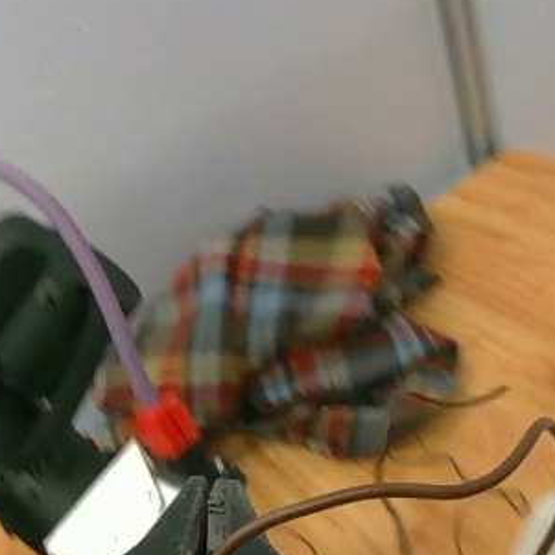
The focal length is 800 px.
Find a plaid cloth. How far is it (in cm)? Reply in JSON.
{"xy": [290, 353], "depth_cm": 66.4}
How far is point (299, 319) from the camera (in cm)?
64.5
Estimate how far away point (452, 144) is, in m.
0.901
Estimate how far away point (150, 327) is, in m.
0.685
